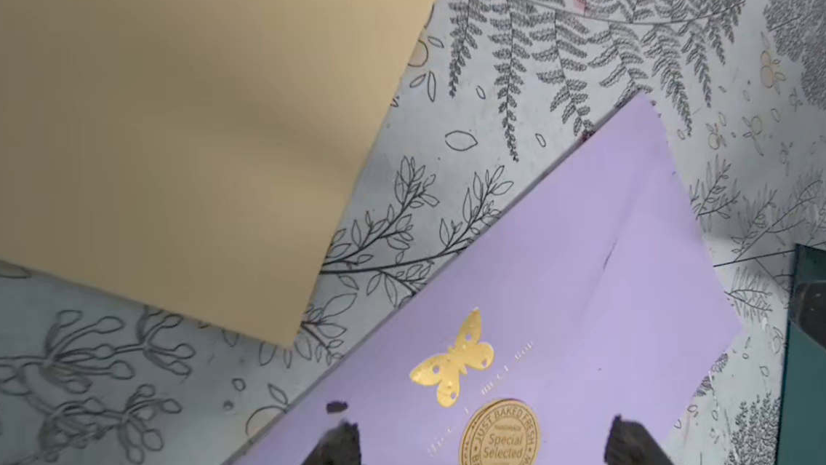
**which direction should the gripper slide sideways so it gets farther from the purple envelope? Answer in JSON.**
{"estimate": "left"}

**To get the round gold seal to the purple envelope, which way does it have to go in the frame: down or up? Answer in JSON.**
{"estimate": "up"}

